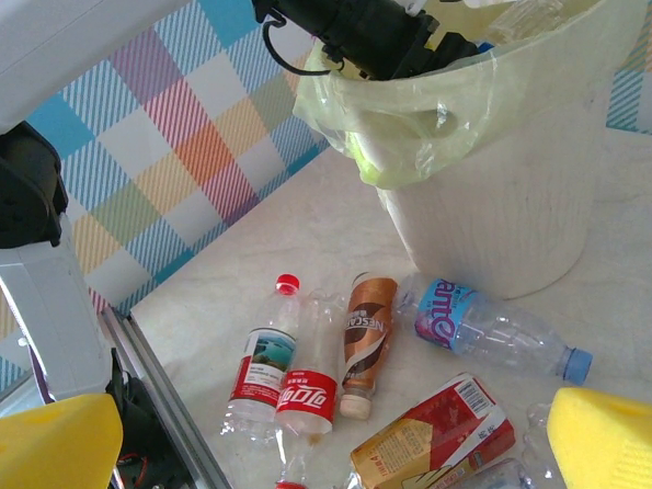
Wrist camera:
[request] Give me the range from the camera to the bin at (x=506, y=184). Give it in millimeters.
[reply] 363 mm.
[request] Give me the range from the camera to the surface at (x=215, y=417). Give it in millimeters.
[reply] 535 mm.
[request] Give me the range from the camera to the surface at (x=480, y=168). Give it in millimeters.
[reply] 346 mm.
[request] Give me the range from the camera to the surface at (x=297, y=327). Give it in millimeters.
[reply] 544 mm.
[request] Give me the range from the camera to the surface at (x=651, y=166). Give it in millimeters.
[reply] 556 mm.
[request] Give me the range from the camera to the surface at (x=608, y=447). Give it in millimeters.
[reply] 74 mm.
